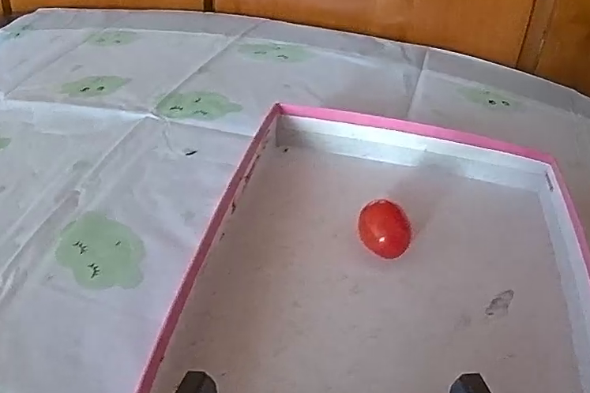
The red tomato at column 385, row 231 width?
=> 3.0 centimeters
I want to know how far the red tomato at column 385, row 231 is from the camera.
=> 23.8 centimeters
